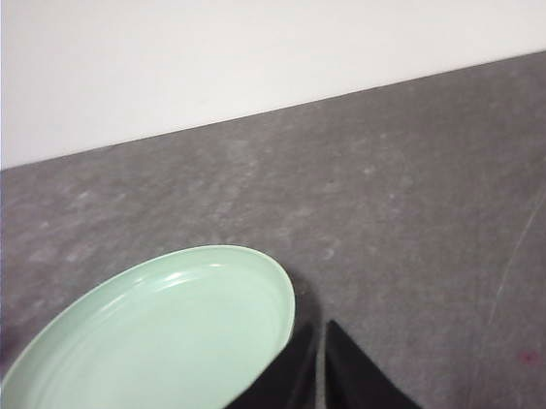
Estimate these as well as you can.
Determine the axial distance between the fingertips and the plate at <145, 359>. The plate at <145, 359> lies ahead of the gripper tips, along the gripper axis, by 14.6 cm.
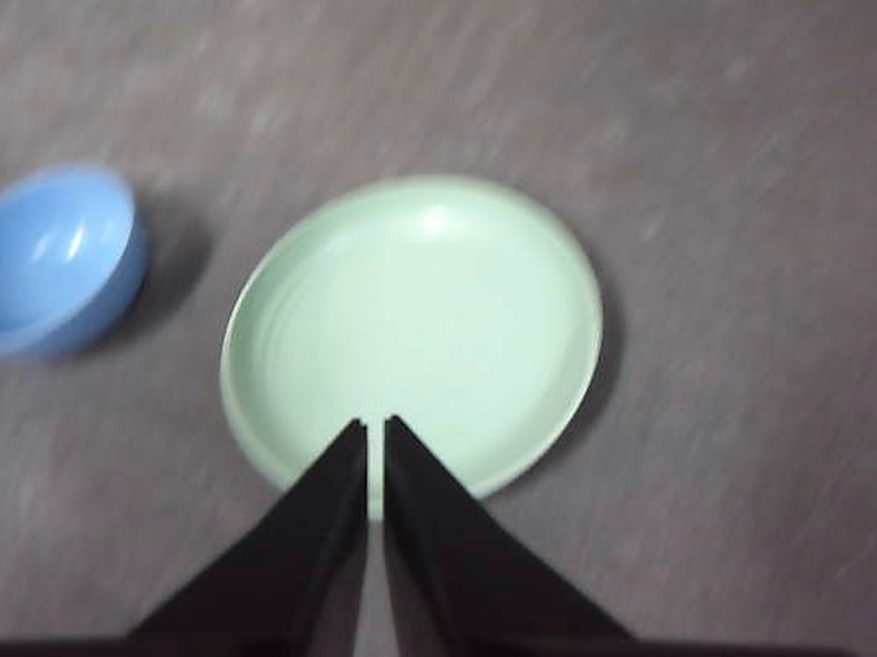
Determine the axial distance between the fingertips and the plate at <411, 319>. The plate at <411, 319> lies ahead of the gripper tips, along the gripper axis, by 26.3 cm.
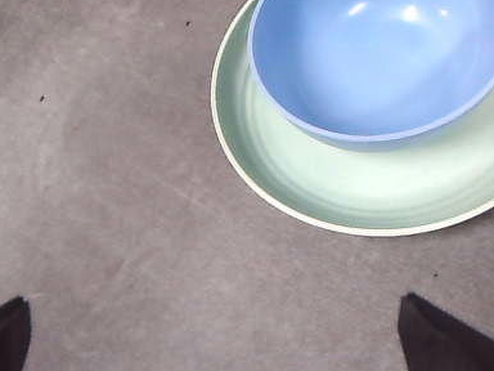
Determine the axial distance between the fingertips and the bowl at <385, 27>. The bowl at <385, 27> lies ahead of the gripper tips, along the gripper axis, by 27.0 cm.
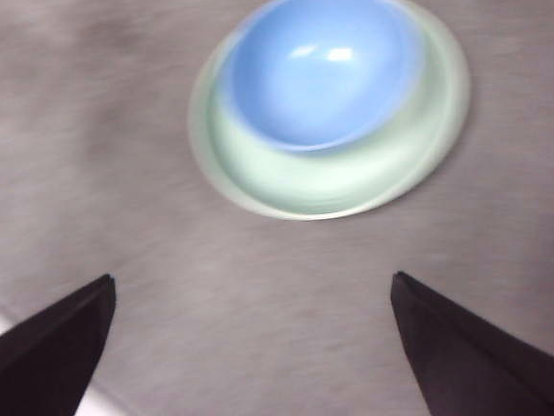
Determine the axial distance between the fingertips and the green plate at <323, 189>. The green plate at <323, 189> lies ahead of the gripper tips, along the gripper axis, by 20.1 cm.
